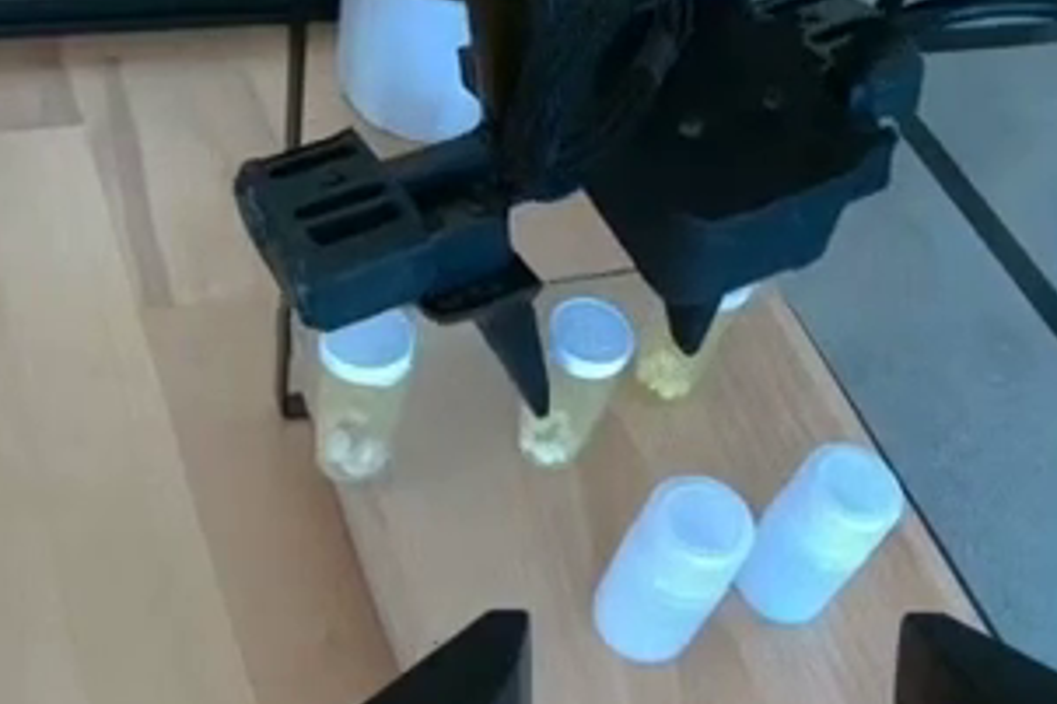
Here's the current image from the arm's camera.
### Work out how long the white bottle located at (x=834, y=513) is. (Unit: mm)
64mm.

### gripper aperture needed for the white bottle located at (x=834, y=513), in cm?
3.3cm.

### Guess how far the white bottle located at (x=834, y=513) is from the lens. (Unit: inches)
13.1in.

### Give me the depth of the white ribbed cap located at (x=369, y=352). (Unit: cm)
32.1cm.

